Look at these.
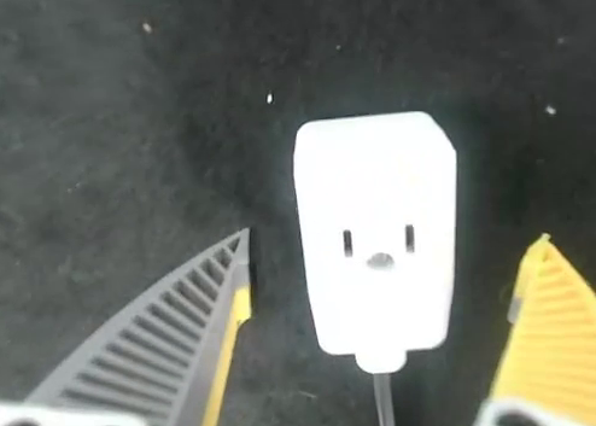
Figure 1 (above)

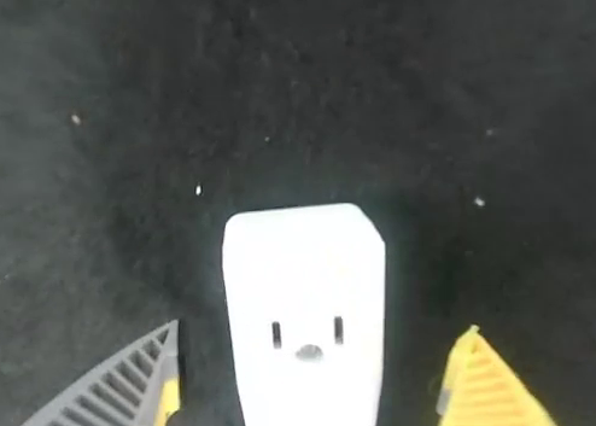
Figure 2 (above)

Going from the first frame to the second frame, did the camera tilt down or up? up
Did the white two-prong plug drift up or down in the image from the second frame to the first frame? up
